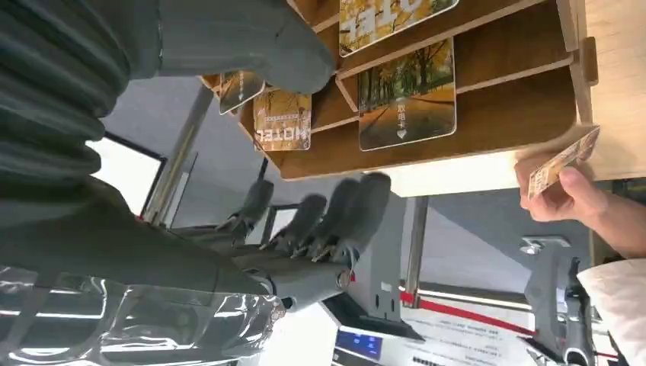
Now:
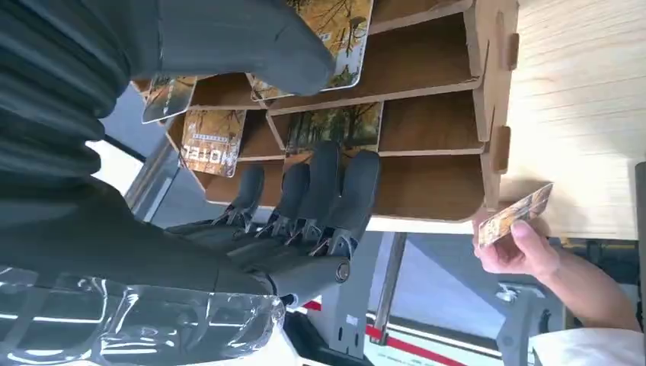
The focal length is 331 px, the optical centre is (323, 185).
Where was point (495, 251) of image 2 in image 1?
[544, 200]
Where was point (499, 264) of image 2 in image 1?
[548, 213]
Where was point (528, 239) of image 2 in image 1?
[577, 184]
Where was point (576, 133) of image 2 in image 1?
[632, 72]
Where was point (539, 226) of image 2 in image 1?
[586, 171]
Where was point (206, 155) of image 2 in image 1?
[279, 134]
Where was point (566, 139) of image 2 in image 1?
[620, 80]
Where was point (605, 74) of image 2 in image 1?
out of view
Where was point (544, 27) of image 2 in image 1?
out of view
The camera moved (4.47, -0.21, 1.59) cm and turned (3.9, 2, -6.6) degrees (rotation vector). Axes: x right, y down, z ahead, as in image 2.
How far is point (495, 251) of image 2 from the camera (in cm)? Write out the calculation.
Same point in image 1: (544, 200)
Lens distortion: small
Corrected for the turn = (544, 200) rotated by (-3.9, -2, 6.6) degrees = (525, 246)
Shift in x = 525 − 495 = 30 px
Pixels from centre = 525 − 323 = 202 px
Depth = (focal length × move right − pixels from centre × move ahead) / shift = (331 × 4.47 − 202 × 1.59) / 30 = (1479.57 − 321.18) / 30 = 1158.39 / 30 = 38.6 cm
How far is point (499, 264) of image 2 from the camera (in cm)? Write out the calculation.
Same point in image 1: (548, 213)
Lens distortion: small
Corrected for the turn = (548, 213) rotated by (-3.9, -2, 6.6) degrees = (528, 260)
Shift in x = 528 − 499 = 29 px
Pixels from centre = 528 − 323 = 205 px
Depth = (focal length × move right − pixels from centre × move ahead) / shift = (331 × 4.47 − 205 × 1.59) / 29 = (1479.57 − 325.95) / 29 = 1153.62 / 29 = 39.8 cm
